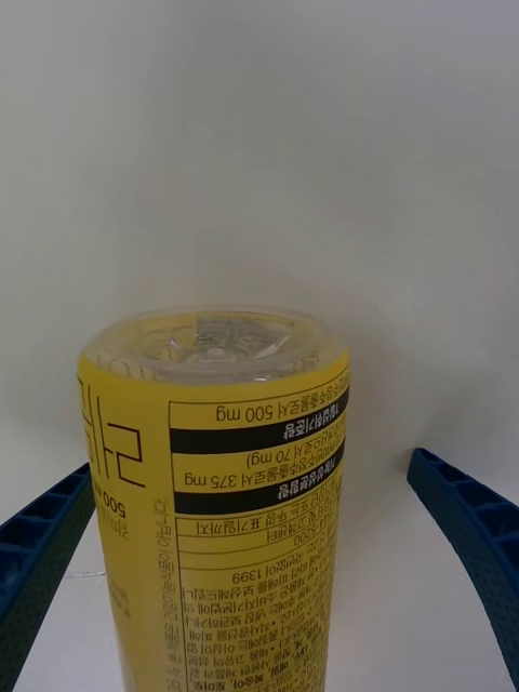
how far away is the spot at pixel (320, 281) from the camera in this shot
The camera is 12.5 cm from the spot at pixel (320, 281).
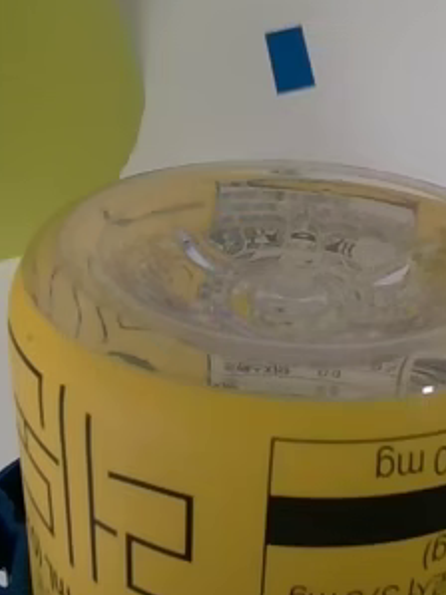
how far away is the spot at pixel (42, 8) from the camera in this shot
The camera is 25.3 cm from the spot at pixel (42, 8).
